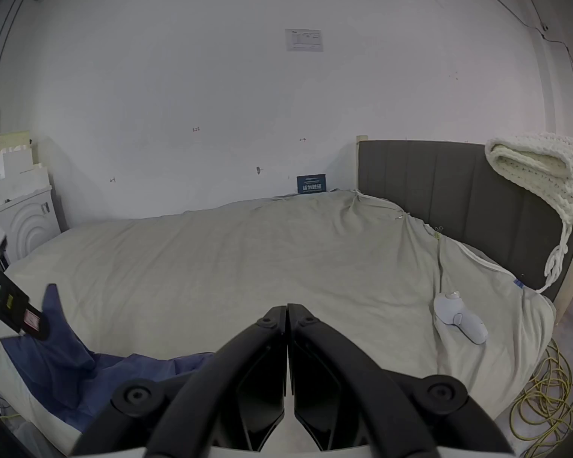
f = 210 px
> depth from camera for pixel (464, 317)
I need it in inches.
10.8 in
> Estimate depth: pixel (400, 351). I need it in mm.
280 mm
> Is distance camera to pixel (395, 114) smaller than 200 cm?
yes
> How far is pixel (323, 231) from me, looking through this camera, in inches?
28.0 in
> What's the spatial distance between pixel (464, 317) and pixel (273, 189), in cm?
112.6 cm
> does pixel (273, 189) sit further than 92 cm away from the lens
yes
